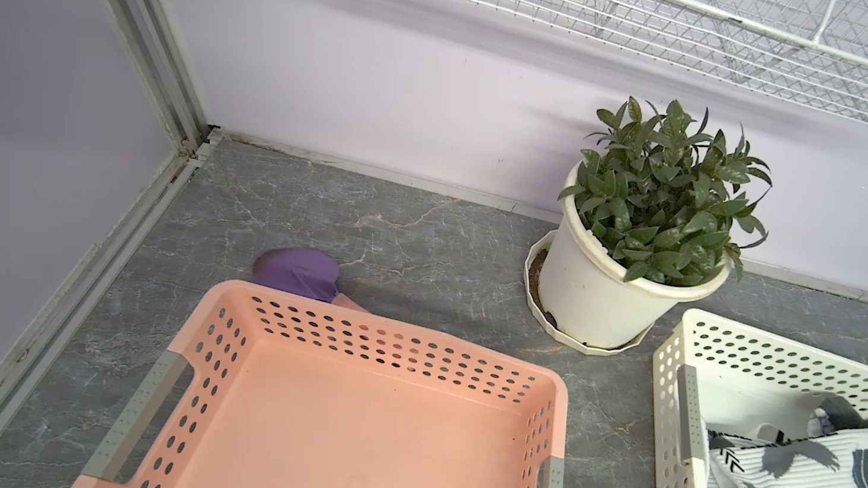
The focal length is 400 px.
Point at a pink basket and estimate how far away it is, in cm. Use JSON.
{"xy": [379, 326], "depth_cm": 33.6}
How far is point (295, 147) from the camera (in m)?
0.54
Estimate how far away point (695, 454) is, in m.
0.33
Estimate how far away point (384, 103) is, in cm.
48.4
